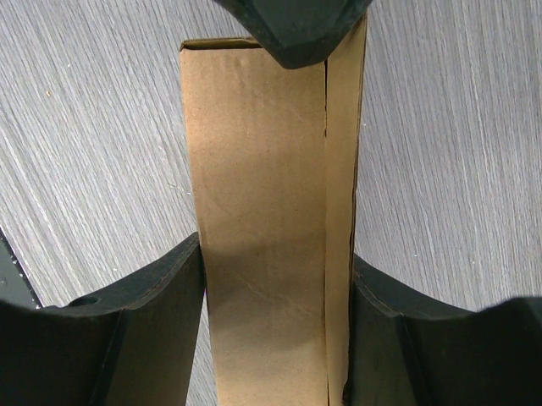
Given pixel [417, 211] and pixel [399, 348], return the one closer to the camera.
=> pixel [399, 348]
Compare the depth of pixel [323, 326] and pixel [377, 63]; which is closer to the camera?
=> pixel [323, 326]
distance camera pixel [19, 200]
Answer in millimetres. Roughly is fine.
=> 213 mm
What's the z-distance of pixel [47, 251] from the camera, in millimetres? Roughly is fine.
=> 222 mm
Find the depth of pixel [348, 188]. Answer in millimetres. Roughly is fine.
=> 95 mm
